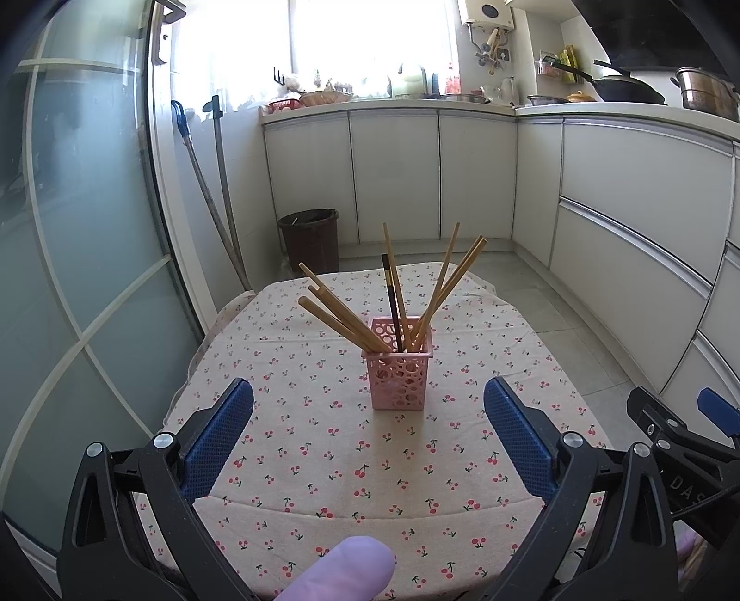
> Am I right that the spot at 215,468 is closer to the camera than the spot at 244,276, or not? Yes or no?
yes
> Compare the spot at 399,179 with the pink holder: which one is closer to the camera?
the pink holder
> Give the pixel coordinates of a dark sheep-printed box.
This image doesn't seem to have a dark sheep-printed box in it.
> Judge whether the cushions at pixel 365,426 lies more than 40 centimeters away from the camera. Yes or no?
No cushions in view, so I can't say.
